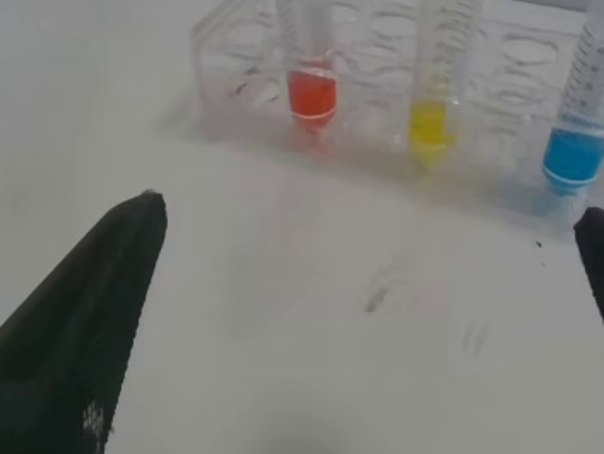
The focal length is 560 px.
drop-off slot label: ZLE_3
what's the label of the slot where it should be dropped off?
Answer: ZLE_3
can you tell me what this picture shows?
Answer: a dark two-fingered gripper is over a white surface, facing a clear rack that holds tubes of red, yellow and blue liquid.
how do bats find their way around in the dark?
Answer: most bats use echolocation, making high-pitched sounds and listening for the echoes.
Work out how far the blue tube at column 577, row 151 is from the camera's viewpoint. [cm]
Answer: 26.6 cm
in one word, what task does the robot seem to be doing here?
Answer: sorting
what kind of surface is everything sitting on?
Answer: a white, slightly scuffed tabletop
